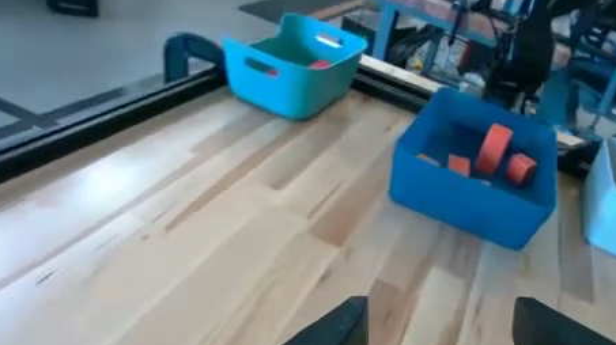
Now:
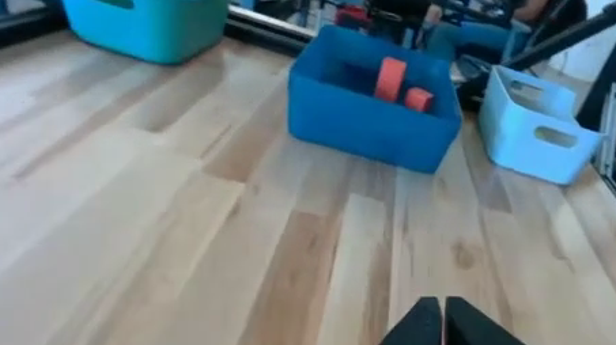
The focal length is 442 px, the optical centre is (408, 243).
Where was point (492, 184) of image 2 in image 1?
[581, 266]
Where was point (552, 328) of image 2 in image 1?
out of view
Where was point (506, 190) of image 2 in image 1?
[594, 276]
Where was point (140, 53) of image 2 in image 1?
[278, 110]
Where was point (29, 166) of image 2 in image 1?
[177, 218]
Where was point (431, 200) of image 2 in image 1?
[511, 281]
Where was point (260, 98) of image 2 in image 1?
[370, 156]
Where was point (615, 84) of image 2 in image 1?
out of view
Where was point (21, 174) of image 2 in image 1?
[170, 225]
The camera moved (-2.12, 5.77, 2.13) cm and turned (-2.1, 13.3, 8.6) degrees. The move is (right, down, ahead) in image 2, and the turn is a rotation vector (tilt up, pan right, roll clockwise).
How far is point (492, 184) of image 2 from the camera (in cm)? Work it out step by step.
Same point in image 1: (581, 266)
Lens distortion: small
With the camera's turn undone = (581, 266) rotated by (2.1, -13.3, -8.6) degrees = (471, 232)
Shift in y = 232 - 184 = 48 px
Pixels from centre = 232 - 243 = -11 px
Depth = (focal length × move down - pixels from centre × move ahead) / shift = (442 × 5.77 - (-11) × 2.13) / 48 = (2550.34 - (-23.43)) / 48 = 2573.77 / 48 = 53.6 cm
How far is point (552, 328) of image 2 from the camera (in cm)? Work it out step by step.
Same point in image 1: out of view, so can't triangulate
Depth ≈ 34.8 cm
